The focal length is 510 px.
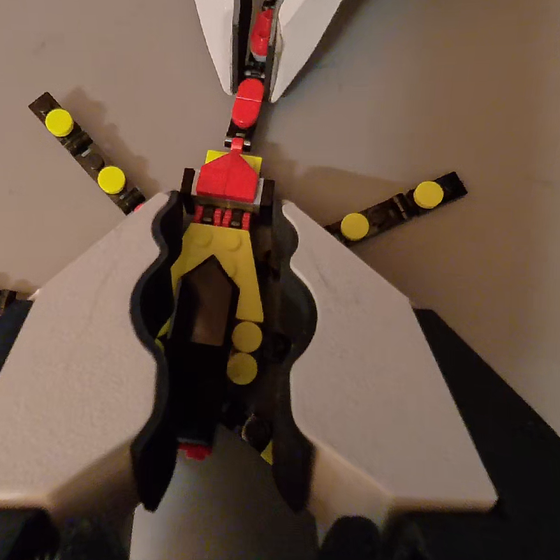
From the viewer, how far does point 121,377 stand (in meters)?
0.079

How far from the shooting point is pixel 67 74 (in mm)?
166

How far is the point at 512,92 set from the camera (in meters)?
0.173

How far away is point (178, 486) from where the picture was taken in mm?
142

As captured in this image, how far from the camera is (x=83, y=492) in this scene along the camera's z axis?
64mm

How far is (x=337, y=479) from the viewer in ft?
0.230

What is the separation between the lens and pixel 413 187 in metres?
0.160

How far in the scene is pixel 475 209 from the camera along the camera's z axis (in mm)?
164

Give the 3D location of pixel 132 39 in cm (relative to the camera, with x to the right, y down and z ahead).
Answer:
(-5.2, -8.4, 17.0)

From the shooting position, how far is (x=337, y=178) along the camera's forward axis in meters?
0.164
